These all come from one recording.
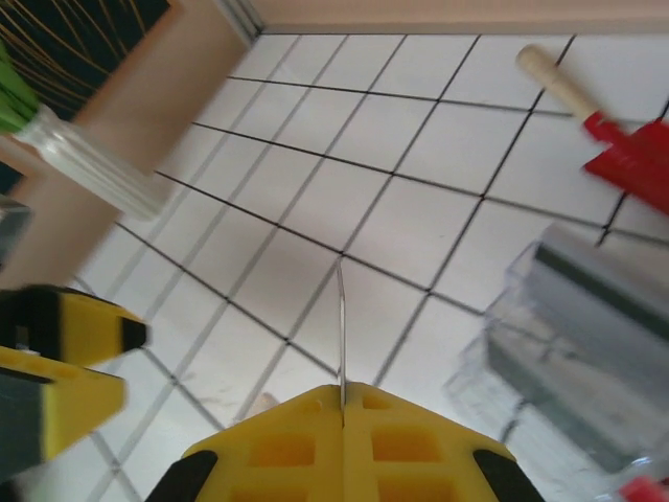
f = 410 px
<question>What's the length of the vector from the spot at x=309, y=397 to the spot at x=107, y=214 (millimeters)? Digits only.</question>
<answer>680</answer>
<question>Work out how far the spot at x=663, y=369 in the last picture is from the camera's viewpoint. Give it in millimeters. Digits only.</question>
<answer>180</answer>
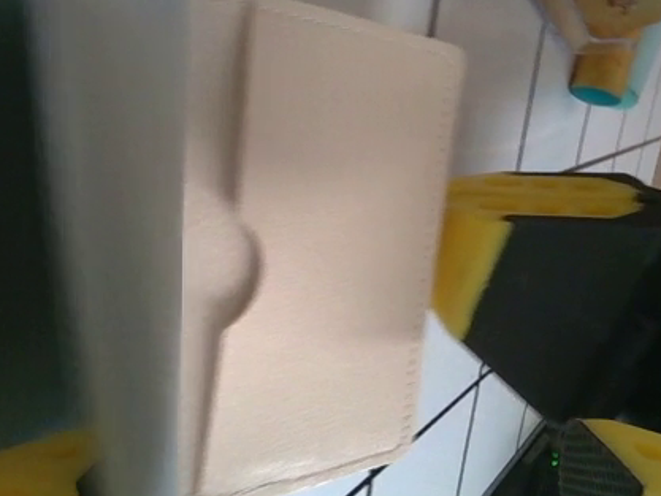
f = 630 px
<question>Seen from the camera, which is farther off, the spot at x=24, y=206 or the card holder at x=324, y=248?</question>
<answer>card holder at x=324, y=248</answer>
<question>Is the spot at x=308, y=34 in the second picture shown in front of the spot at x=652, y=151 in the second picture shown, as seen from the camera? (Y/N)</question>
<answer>Y.</answer>
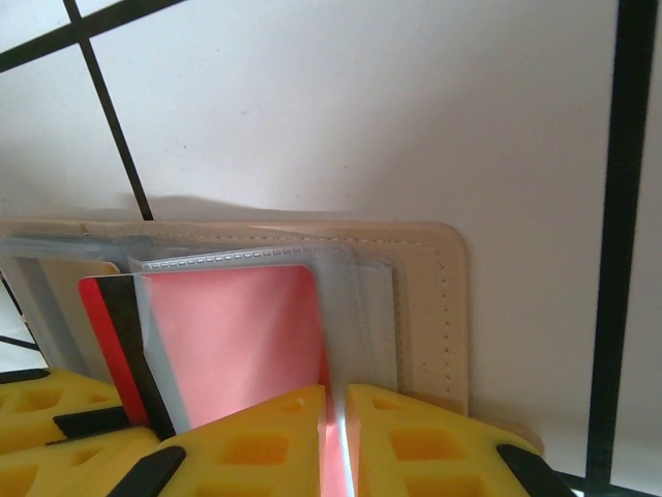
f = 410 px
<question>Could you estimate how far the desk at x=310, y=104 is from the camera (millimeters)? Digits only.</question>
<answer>71</answer>
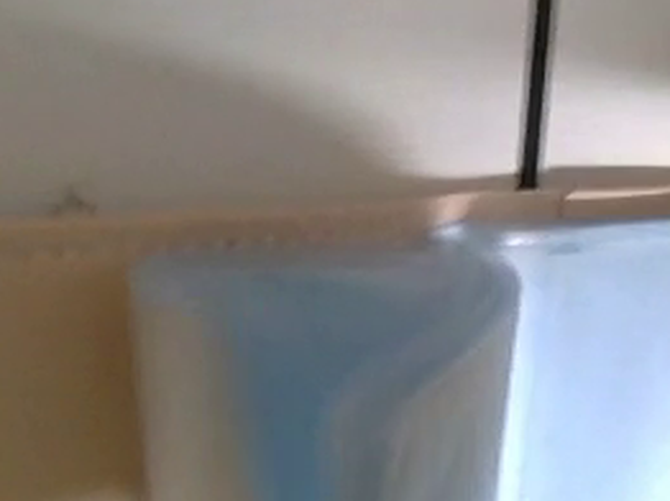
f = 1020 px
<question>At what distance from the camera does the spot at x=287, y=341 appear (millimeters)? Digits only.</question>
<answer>105</answer>
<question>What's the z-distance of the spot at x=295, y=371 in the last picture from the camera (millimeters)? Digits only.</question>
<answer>104</answer>
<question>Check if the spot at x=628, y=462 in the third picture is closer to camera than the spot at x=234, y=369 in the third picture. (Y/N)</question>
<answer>Y.</answer>
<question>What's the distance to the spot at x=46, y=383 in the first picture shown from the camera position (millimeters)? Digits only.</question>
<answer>173</answer>
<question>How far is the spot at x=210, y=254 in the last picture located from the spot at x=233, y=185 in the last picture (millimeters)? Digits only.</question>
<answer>9</answer>
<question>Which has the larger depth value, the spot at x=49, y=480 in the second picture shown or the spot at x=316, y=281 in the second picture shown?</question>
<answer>spot at x=316, y=281 in the second picture shown</answer>
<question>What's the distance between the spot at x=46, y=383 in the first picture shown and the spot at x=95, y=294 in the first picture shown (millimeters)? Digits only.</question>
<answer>453</answer>
